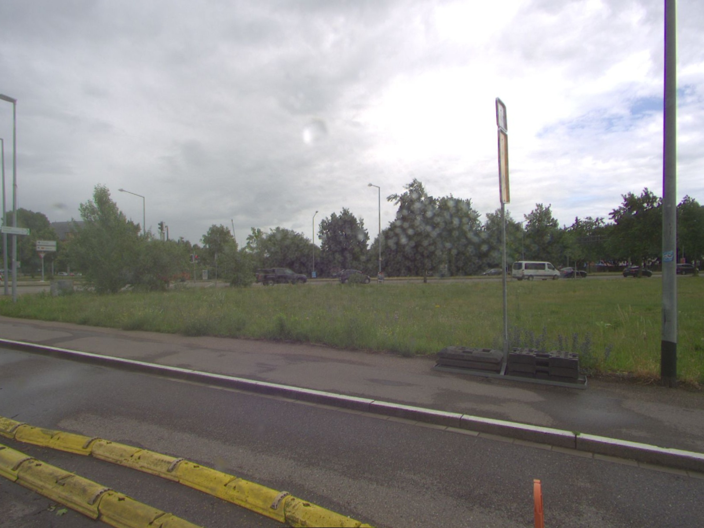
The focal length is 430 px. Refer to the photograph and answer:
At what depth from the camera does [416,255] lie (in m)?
74.6

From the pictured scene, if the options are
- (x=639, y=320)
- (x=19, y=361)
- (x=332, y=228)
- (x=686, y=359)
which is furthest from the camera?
(x=332, y=228)

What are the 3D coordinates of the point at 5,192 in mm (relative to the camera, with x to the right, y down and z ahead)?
(-21833, -4354, 26003)

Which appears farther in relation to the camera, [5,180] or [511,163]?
[5,180]

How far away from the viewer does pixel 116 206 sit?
25124mm

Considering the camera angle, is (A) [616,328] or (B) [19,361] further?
(A) [616,328]

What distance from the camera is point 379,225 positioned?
43659 mm

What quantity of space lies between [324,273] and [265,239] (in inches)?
465

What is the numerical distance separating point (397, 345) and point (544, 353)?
2.34 metres

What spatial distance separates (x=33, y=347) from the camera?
27.8 feet

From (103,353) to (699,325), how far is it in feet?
42.5

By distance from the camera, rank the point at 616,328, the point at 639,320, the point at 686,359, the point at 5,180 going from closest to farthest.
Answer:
the point at 686,359 → the point at 616,328 → the point at 639,320 → the point at 5,180

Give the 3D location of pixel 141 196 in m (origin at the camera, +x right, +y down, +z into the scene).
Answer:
(-24.23, -7.52, 48.46)

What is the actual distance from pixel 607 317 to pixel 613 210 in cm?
5166

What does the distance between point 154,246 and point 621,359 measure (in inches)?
911

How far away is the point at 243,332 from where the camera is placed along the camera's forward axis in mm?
9089

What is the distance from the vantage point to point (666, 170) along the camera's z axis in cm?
545

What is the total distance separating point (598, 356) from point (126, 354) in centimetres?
759

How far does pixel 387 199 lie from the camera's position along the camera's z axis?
4679 centimetres

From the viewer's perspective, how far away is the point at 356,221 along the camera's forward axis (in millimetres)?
71009

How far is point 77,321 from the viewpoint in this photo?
1160cm

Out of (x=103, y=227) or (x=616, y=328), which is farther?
(x=103, y=227)

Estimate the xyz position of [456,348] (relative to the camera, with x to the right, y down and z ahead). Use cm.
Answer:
(172, 133, 720)
